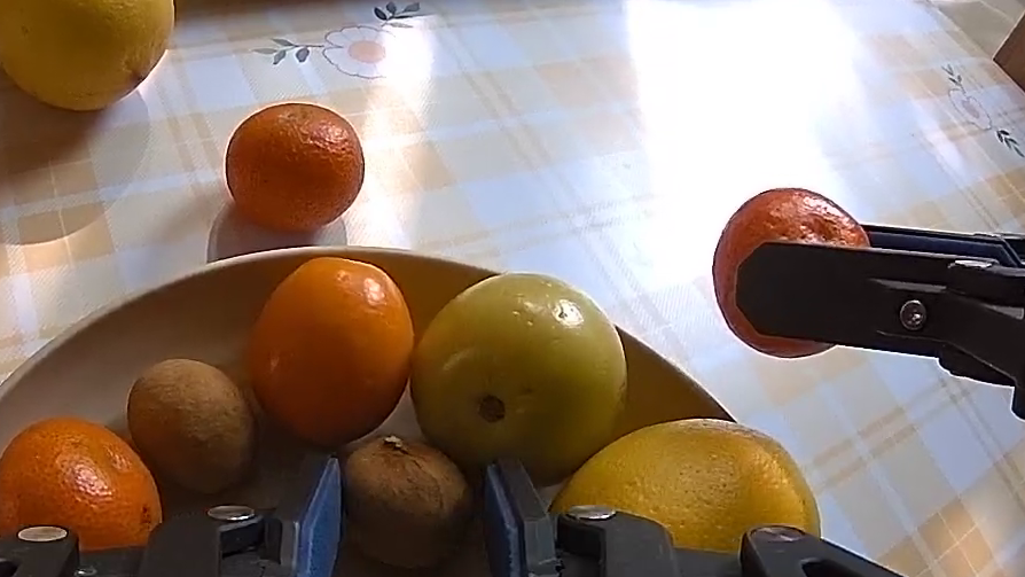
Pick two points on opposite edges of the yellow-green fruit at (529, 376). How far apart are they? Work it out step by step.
True span ≈ 4.5 cm
Edge pixels: (415, 352), (623, 397)
Apparent span = √((623 - 415)² + (397 - 352)²) = 213 px
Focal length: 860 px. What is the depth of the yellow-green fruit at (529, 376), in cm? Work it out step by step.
Depth = focal length · true span / apparent span = 860 · 4.5 / 213 = 18.2 cm
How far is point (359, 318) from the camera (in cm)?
18.1
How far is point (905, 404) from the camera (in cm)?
24.6
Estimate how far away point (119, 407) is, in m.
0.178
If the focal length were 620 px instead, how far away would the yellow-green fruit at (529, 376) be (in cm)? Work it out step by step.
Depth = focal length · true span / apparent span = 620 · 4.5 / 213 = 13.1 cm
